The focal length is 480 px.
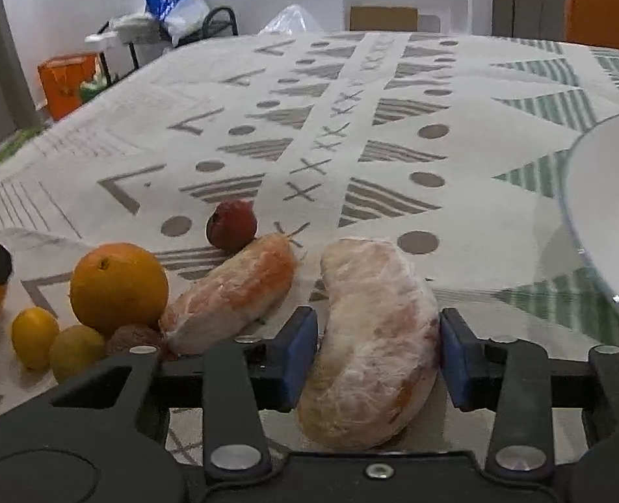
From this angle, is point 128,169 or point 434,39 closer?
point 128,169

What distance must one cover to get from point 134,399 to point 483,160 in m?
0.23

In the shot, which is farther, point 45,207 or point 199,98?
point 199,98

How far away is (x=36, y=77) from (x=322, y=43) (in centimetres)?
255.9

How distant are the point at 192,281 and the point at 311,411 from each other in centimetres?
11.8

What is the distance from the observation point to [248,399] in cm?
7.6

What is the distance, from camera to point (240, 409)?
0.07 meters

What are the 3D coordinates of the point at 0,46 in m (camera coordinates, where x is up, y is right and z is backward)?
(1.027, -1.728, -2.068)

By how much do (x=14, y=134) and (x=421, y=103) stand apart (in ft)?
9.19

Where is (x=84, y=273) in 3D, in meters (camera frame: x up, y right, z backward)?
(-0.011, -0.092, -0.184)

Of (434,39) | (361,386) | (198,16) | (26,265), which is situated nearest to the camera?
(361,386)

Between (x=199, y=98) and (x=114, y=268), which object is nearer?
(x=114, y=268)

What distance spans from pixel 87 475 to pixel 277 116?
0.982 ft

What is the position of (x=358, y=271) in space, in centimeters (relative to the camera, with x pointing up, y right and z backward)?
(-0.6, 1.5, -14.9)

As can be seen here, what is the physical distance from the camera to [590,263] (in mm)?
139

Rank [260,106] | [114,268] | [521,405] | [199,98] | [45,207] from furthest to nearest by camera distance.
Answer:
[199,98]
[260,106]
[45,207]
[114,268]
[521,405]

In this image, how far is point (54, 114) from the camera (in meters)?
2.33

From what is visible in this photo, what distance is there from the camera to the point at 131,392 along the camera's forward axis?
78mm

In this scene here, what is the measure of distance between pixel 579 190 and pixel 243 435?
165 millimetres

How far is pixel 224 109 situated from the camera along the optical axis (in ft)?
1.16

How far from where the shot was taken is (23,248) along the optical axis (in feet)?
0.84

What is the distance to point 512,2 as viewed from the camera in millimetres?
1352

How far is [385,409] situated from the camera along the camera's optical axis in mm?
114
